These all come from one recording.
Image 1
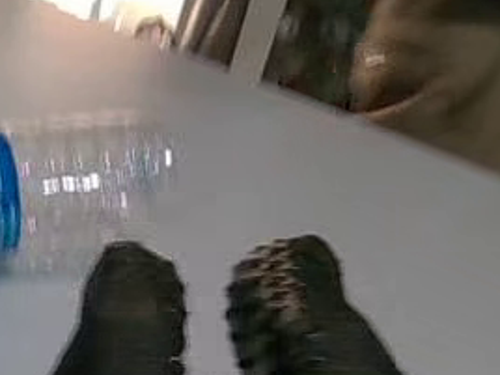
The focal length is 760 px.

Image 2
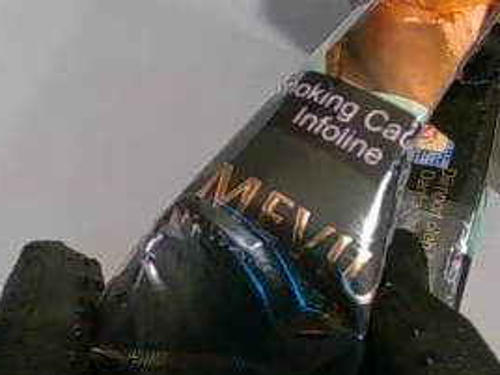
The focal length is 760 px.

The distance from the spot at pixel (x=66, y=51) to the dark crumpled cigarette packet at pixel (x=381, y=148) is 7 cm.
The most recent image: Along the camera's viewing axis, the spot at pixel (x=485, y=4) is 10 cm out.
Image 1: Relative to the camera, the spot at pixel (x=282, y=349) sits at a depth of 8 cm.
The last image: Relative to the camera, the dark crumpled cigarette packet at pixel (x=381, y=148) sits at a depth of 8 cm.
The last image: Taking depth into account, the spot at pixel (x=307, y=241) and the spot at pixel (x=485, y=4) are 4 cm apart.
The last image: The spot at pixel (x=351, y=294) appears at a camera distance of 8 cm.
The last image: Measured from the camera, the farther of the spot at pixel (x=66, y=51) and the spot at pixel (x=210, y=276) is the spot at pixel (x=66, y=51).
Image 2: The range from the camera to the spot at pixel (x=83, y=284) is 9 cm.
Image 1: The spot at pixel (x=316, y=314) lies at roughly 8 cm from the camera.
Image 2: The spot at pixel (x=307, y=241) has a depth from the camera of 8 cm.
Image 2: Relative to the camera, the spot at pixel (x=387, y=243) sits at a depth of 8 cm.
